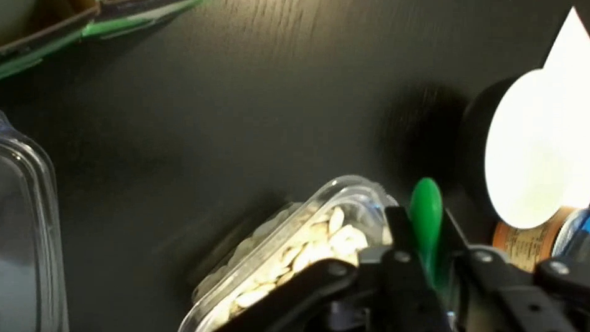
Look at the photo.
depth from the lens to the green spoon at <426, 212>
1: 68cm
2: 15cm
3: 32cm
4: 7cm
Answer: 2
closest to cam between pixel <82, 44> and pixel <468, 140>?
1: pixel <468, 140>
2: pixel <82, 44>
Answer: 2
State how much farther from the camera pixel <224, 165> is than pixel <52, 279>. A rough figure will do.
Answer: 4cm
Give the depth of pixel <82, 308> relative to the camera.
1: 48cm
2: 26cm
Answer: 2
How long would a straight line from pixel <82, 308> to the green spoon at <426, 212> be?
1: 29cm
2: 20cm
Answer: 2
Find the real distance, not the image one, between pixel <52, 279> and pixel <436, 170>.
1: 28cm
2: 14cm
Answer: 1
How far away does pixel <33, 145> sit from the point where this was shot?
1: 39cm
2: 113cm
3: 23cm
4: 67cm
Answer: 3
